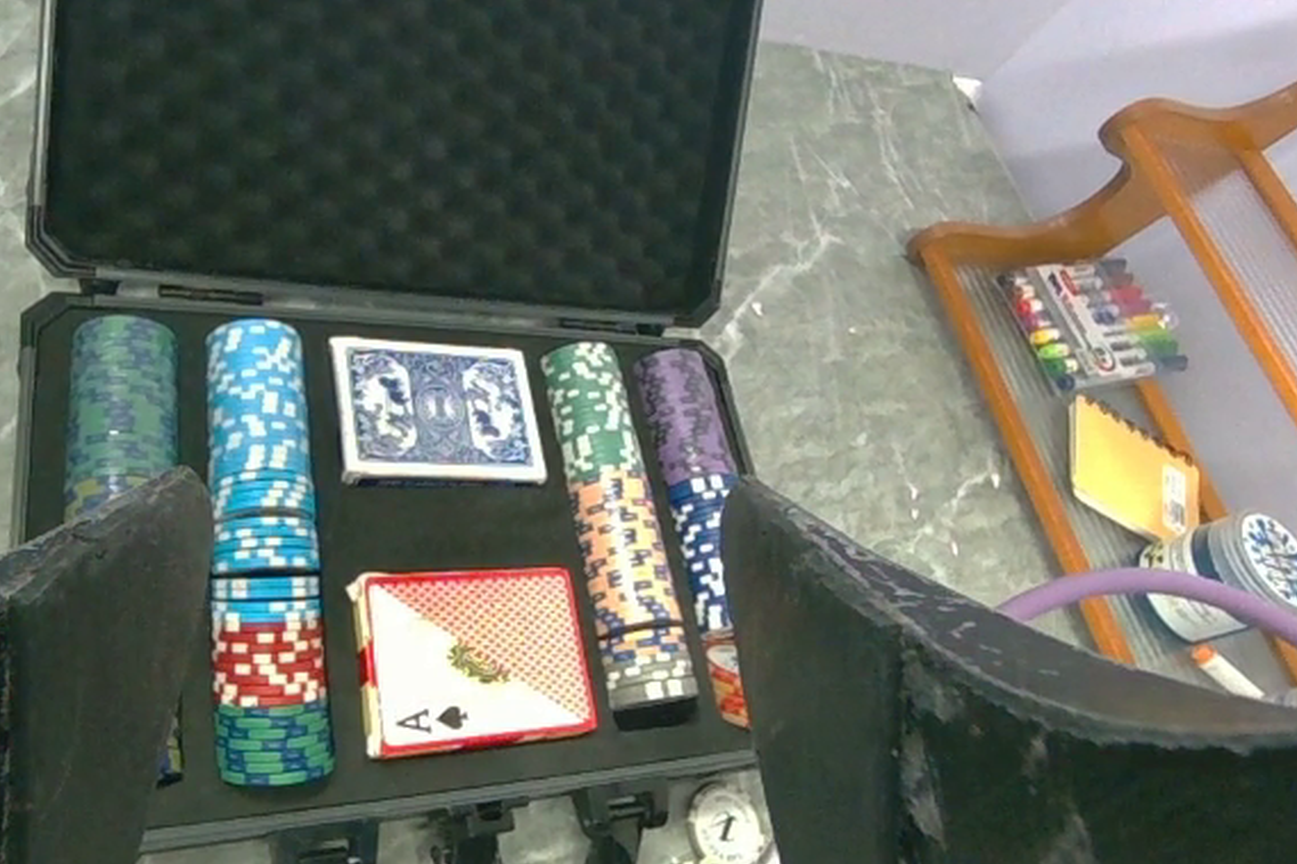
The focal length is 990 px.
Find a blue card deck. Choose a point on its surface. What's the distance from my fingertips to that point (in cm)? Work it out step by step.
Where the fingertips would meet: at (463, 493), depth ≈ 14.9 cm
Blue card deck: at (436, 400), depth ≈ 42.8 cm
Ahead = object depth − fingertip depth = 42.8 − 14.9 = 27.9 cm
Right of the fingertips ≈ -2.3 cm
Down from the fingertips ≈ -0.8 cm
Straight-line distance = √(ahead² + right² + down²) = √(27.9² + (-2.3)² + (-0.8)²) = 28.0 cm
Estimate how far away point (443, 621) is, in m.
0.378
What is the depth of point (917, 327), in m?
0.684
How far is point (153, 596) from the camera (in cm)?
12.2
